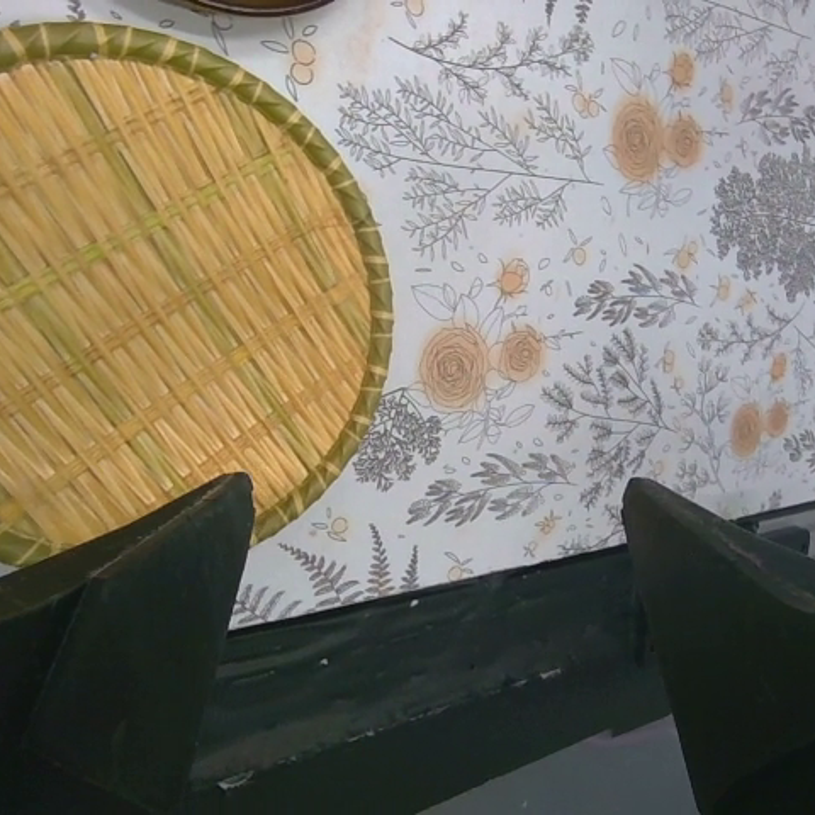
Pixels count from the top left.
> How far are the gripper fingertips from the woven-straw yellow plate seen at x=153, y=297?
About 5.5 inches.
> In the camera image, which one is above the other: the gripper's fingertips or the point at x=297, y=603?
The gripper's fingertips.
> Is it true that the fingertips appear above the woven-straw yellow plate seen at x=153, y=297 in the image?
No.
